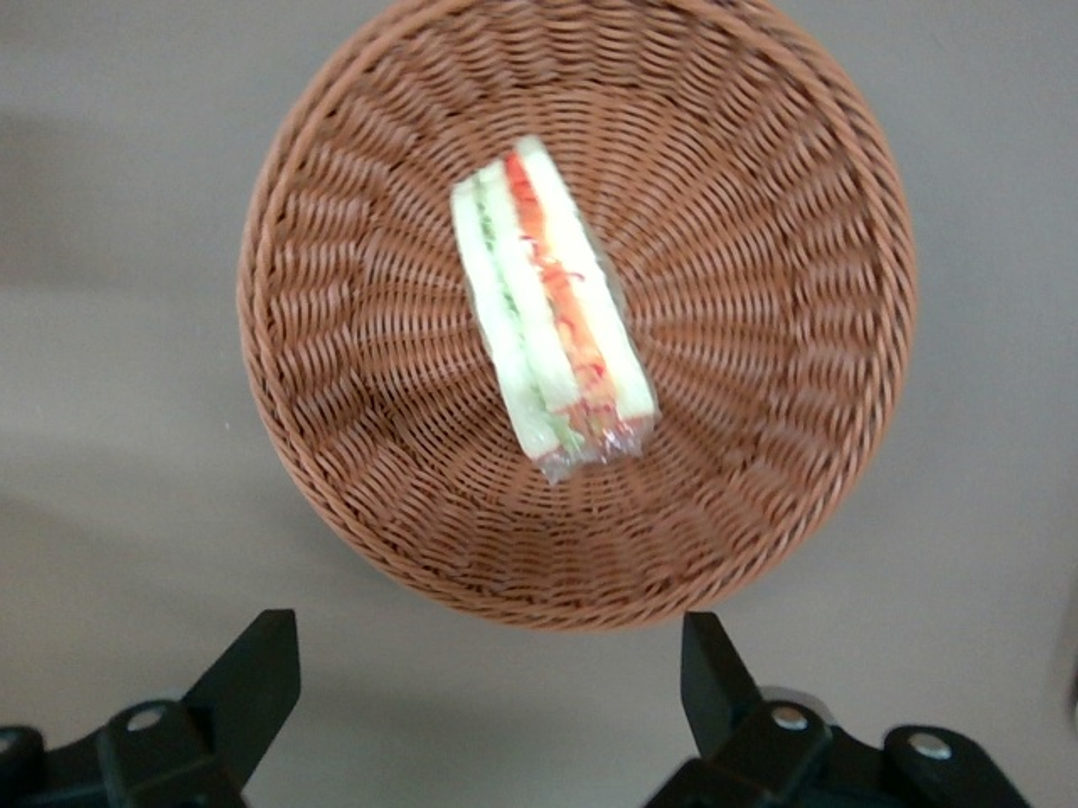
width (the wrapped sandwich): 2.0 inches
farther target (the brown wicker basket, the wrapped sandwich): the brown wicker basket
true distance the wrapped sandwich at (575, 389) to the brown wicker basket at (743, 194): 6.1 inches
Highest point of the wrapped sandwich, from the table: 5.1 inches
